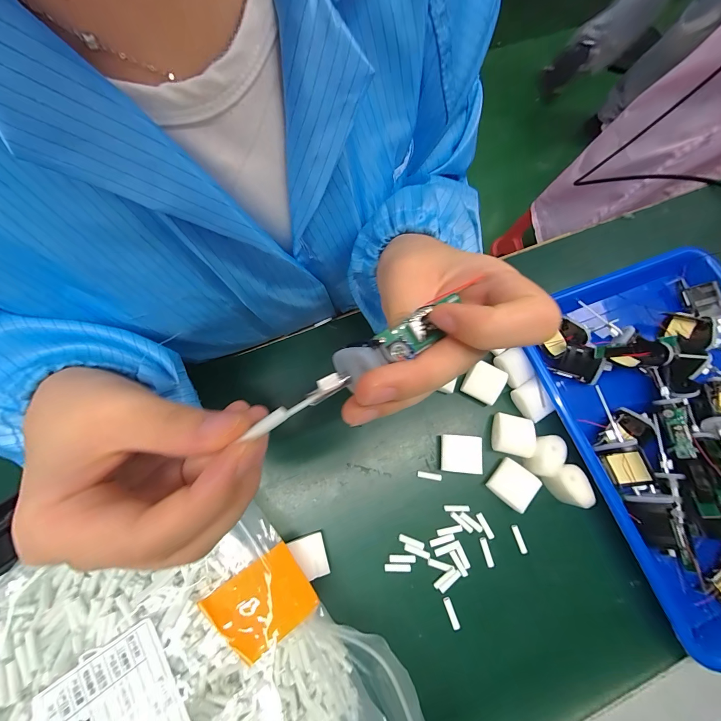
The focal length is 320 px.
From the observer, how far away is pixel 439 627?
0.269 metres

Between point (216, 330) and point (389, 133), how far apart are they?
17.8 cm

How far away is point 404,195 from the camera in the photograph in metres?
0.189

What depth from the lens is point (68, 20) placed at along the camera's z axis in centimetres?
10.4

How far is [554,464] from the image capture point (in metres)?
0.281

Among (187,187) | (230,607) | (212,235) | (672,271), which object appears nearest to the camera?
(187,187)

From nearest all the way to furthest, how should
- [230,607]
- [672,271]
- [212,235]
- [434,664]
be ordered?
[212,235] < [230,607] < [434,664] < [672,271]

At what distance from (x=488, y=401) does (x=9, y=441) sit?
0.336 meters

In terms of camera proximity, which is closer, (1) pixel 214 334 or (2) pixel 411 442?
(1) pixel 214 334

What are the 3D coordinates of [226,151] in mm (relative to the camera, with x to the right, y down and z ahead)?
(-63, -98, 149)

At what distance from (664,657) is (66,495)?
44.5 cm

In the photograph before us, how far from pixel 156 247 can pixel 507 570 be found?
14.24 inches

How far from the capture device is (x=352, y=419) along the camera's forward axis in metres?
0.115

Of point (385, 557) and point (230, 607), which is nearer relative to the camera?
point (230, 607)

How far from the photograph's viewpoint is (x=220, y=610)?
0.234m

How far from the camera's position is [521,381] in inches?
12.41

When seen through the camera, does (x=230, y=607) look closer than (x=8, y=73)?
No

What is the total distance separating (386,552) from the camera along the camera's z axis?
28.3 centimetres

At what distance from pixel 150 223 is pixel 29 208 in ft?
0.146

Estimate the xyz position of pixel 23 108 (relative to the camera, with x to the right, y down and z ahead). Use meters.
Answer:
(-0.109, -0.082, 0.103)

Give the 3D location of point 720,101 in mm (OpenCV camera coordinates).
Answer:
(609, -437, 538)

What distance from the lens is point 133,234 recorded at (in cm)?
16.1

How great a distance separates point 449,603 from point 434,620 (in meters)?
0.018
